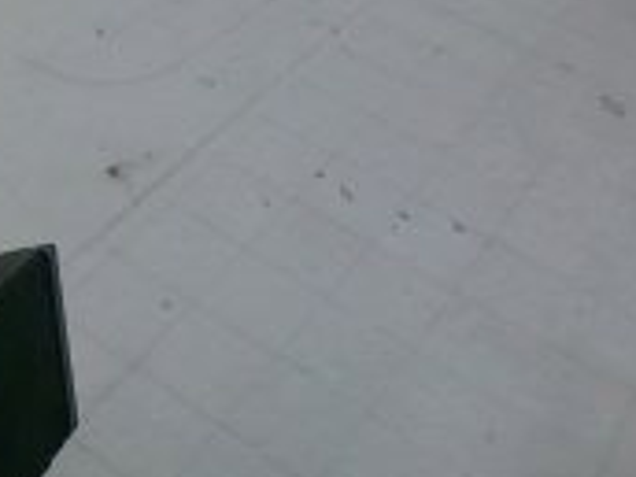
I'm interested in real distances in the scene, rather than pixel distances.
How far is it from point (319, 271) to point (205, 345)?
3.3 cm

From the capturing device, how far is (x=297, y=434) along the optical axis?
167mm

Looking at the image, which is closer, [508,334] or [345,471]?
[345,471]

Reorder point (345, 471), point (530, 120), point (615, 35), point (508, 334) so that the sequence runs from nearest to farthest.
point (345, 471)
point (508, 334)
point (530, 120)
point (615, 35)

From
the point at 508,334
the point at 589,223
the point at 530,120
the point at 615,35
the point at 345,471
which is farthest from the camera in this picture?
the point at 615,35

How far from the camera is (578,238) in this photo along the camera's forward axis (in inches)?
8.11

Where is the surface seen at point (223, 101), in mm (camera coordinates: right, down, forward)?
(-26, -39, 230)

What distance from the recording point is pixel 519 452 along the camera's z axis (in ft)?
0.55

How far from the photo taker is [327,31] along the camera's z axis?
25.4 cm

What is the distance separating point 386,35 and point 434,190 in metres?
0.07

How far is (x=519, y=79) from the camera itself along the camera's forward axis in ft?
0.80

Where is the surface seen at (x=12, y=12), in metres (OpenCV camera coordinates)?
(-0.091, -0.068, 0.248)

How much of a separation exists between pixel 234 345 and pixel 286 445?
0.03m

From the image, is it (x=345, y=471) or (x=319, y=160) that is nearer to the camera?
(x=345, y=471)

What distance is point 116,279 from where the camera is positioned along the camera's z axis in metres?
0.19

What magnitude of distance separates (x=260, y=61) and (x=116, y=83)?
0.138 feet

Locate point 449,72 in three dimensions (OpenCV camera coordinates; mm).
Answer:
(41, -51, 245)

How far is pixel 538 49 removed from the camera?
0.26m

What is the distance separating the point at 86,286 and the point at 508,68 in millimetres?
143

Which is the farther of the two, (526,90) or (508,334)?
(526,90)

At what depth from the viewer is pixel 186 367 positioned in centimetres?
17.6

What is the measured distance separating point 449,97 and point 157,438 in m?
0.13

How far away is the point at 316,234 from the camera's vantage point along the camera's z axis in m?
0.20
